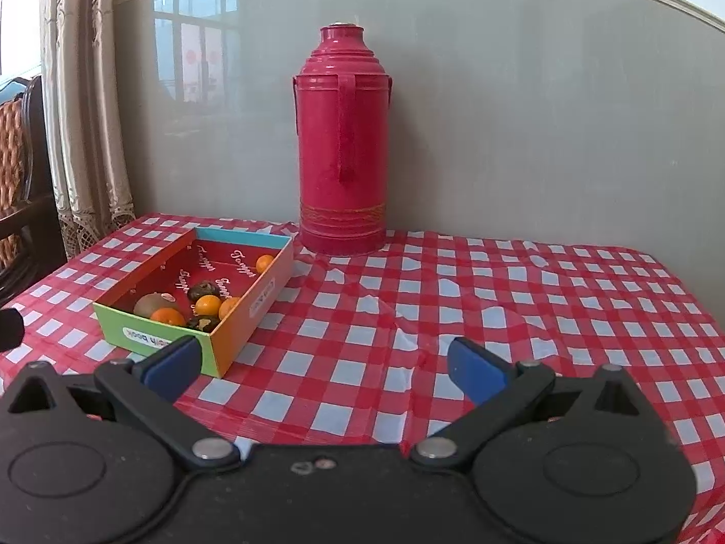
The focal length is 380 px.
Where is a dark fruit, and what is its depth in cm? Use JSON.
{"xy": [203, 288], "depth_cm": 46.1}
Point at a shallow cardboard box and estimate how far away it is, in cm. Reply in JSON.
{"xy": [239, 322], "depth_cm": 38.2}
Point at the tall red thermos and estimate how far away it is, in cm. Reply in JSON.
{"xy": [344, 144], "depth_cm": 51.3}
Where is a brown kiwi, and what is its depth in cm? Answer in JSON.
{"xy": [152, 303], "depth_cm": 39.6}
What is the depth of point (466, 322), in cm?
42.8
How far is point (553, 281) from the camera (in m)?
0.497
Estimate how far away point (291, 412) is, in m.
0.316
